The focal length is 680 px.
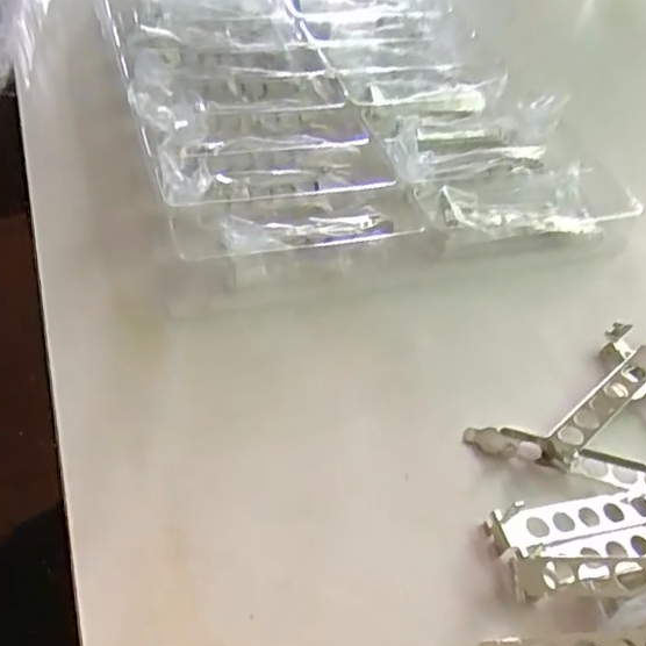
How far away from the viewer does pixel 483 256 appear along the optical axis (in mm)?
467

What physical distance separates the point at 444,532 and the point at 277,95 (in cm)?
36.8

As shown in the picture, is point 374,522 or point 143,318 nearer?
point 374,522

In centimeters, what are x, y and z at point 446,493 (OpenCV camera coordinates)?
(6.4, 8.9, 35.0)

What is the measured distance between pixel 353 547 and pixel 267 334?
0.462ft

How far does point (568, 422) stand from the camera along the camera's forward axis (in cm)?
37.4

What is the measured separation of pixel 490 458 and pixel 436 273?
0.14 meters

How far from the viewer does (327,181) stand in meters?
0.47

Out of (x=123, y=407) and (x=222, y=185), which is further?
(x=222, y=185)

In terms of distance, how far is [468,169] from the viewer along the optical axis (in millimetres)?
495

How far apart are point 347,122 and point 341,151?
67 mm

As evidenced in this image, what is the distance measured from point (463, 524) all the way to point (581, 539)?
0.06 meters

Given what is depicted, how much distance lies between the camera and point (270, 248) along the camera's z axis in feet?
1.36

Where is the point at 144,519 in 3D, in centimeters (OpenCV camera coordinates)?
(-8.4, 9.3, 31.9)

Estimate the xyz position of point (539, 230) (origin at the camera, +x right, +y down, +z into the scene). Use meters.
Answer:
(0.153, -0.065, 0.482)

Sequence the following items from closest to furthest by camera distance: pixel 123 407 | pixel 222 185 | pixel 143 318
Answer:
pixel 123 407, pixel 143 318, pixel 222 185

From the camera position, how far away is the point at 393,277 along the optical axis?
446mm

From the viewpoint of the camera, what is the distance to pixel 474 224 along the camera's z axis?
46.6 cm

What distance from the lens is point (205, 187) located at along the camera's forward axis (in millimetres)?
431

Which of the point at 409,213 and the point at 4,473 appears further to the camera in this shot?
the point at 4,473

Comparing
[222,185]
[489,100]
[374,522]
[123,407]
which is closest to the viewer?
[374,522]

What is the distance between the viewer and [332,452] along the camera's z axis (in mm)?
358
